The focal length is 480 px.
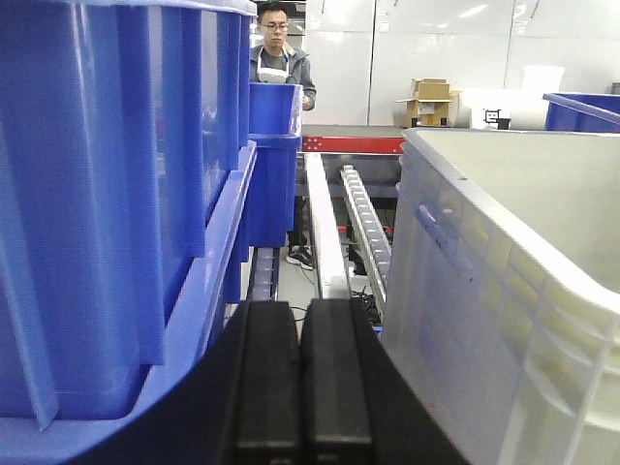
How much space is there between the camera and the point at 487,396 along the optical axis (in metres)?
0.247

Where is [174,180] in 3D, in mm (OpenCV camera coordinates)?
(-76, -20, 290)

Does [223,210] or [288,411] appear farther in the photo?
[223,210]

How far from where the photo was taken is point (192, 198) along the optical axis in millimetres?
312

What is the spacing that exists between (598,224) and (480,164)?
139mm

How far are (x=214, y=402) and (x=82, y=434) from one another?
14.2cm

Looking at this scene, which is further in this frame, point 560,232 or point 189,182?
point 560,232

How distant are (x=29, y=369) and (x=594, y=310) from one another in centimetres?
20.2

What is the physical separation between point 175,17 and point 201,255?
0.495ft

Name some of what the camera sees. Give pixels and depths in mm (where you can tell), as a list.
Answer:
- blue bin [117,193]: 194 mm
- person [280,49]

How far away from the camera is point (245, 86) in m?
0.591

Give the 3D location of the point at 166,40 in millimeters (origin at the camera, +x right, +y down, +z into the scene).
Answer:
(-71, -92, 253)

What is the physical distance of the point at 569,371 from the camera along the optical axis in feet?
0.585

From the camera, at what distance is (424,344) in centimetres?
36.1

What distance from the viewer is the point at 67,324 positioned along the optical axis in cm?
19.0

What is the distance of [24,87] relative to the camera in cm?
15.7

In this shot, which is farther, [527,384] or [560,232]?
[560,232]

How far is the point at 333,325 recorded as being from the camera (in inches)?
4.00
